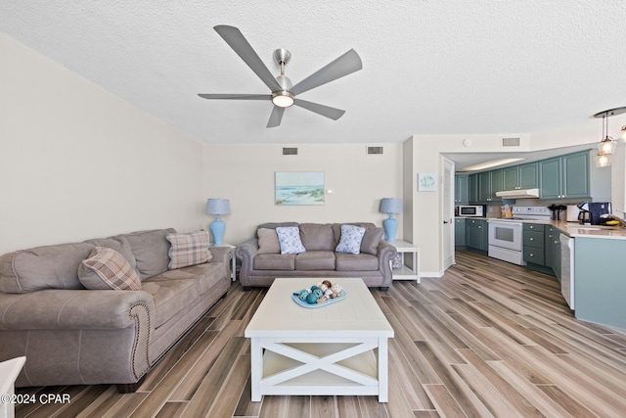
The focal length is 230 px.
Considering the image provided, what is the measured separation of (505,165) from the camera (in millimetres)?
4926

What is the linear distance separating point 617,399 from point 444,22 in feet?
8.60

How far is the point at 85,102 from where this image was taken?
212 cm

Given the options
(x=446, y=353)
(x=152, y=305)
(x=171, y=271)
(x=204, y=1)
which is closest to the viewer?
(x=204, y=1)

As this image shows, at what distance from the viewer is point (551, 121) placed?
310cm

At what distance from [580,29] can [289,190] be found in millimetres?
3532

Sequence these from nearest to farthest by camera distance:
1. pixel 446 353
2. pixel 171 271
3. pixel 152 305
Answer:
1. pixel 152 305
2. pixel 446 353
3. pixel 171 271

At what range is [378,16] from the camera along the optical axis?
55.0 inches

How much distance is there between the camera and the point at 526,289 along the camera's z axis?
10.7ft

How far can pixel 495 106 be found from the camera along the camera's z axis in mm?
2621

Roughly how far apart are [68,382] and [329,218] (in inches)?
134

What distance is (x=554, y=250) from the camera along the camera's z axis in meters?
3.68

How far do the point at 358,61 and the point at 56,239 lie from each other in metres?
2.70

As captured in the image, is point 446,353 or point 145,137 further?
point 145,137

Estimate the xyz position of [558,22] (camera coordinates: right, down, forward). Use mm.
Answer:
(1546, -1179, 1438)

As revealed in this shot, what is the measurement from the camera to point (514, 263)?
4.60 m

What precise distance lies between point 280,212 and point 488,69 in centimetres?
331

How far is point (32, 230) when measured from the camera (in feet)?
5.65

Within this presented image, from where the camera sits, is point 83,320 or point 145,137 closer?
point 83,320

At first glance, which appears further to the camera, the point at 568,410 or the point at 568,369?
the point at 568,369

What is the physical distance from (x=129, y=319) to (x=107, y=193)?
5.19 ft

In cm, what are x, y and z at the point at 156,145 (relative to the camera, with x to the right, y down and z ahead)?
(-207, -84, 301)

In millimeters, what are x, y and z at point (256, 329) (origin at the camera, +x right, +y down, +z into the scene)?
(-347, 743, 1407)
